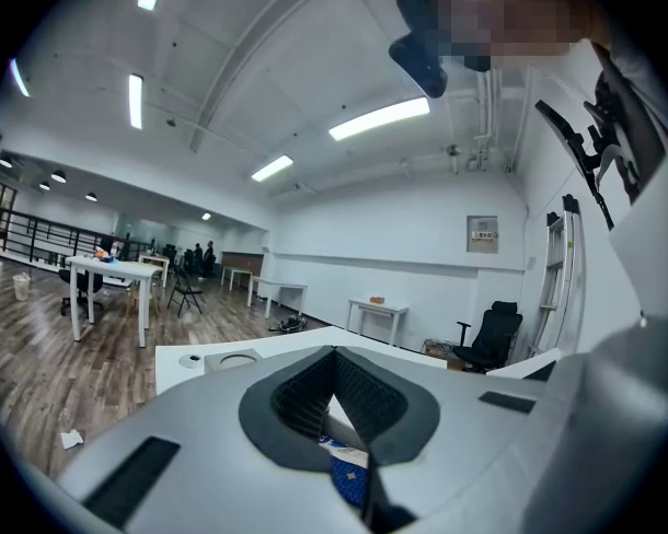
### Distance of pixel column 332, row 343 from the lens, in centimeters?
64.6cm

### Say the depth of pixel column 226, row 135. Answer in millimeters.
2368mm

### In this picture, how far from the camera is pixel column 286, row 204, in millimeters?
4559mm

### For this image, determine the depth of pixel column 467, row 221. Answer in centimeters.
198.4cm

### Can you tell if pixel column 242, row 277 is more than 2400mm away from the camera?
yes

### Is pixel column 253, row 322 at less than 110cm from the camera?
no

